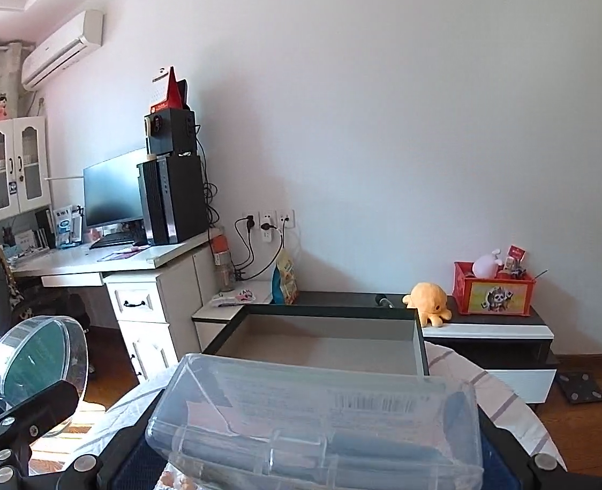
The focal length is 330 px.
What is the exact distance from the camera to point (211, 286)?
1.50 meters

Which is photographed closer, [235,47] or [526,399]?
[526,399]

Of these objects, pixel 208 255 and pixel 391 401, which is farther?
pixel 208 255

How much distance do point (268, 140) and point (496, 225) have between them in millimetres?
1095

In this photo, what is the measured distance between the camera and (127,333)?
49.07 inches

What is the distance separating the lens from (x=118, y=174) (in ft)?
5.04

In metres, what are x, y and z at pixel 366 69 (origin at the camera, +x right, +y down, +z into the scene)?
(0.273, -0.789, 1.299)

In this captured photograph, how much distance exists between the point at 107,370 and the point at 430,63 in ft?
7.75

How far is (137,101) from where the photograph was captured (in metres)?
1.60

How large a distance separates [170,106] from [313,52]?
66.8 cm

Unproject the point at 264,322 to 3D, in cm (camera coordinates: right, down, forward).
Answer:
(-6.2, 12.8, 53.7)

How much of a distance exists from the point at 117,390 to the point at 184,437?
1840mm

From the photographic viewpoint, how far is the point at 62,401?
0.11m

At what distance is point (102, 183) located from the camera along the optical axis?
1.57m

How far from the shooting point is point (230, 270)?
61.94 inches

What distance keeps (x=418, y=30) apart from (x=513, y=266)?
113.5 centimetres

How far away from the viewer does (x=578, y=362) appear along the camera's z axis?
1.26 metres

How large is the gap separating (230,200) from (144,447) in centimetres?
156.2

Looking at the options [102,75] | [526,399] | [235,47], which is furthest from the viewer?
[102,75]

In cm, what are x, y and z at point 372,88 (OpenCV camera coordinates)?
(29.9, -69.8, 131.1)

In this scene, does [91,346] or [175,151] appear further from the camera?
[91,346]

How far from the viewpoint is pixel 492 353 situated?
1.08 metres

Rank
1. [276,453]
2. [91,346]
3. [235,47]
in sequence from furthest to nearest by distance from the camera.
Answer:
[91,346] → [235,47] → [276,453]
